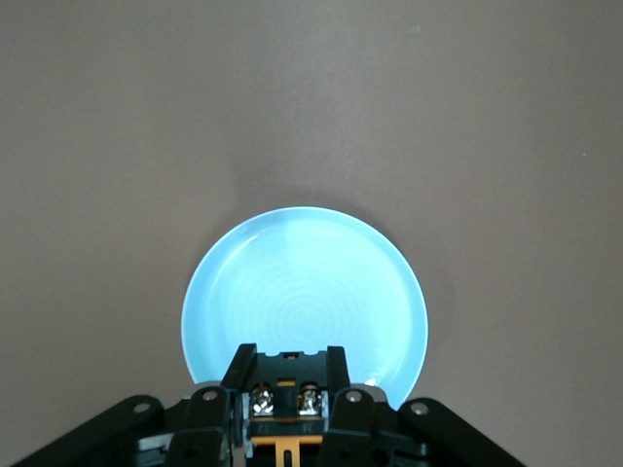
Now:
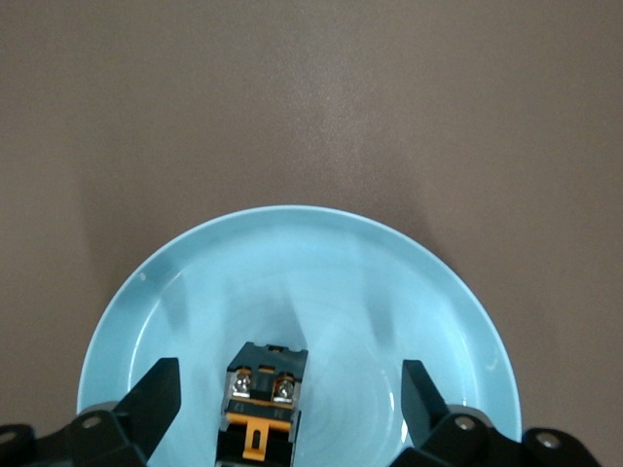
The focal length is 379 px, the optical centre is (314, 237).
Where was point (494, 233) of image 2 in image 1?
[422, 228]
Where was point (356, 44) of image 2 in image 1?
[350, 117]
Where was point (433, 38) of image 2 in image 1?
[393, 116]
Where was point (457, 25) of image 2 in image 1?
[407, 110]
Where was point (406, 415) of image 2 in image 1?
on the gripper
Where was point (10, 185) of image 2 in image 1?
[140, 185]
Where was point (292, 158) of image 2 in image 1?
[310, 179]
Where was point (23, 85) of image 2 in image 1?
[153, 127]
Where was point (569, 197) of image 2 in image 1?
[465, 211]
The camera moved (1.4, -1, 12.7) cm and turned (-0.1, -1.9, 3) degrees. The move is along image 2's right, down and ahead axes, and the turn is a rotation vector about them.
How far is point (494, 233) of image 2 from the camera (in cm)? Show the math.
Same point in image 1: (422, 228)
Lens distortion: small
With the camera's turn undone = (422, 228) rotated by (0.1, 1.9, -3) degrees = (435, 221)
Parallax in x = 435 - 494 = -59 px
Pixels from centre = 435 - 314 = 121 px
Depth = (focal length · move right - pixels from centre · move ahead) / parallax = (379 · 1.4 - 121 · 12.7) / (-59) = (530.6 - 1536.7) / (-59) = -1006.1 / (-59) = 17.1 cm
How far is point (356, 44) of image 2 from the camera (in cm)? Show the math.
Same point in image 1: (350, 117)
Lens distortion: small
With the camera's turn undone = (350, 117) rotated by (0.1, 1.9, -3) degrees = (356, 114)
Parallax in y = 114 - 44 = 70 px
Pixels from centre = 114 - 237 = -123 px
Depth = (focal length · move down - pixels from centre · move ahead) / parallax = (379 · (-1) - (-123) · 12.7) / 70 = (-379 - (-1562.1)) / 70 = 1183.1 / 70 = 16.9 cm
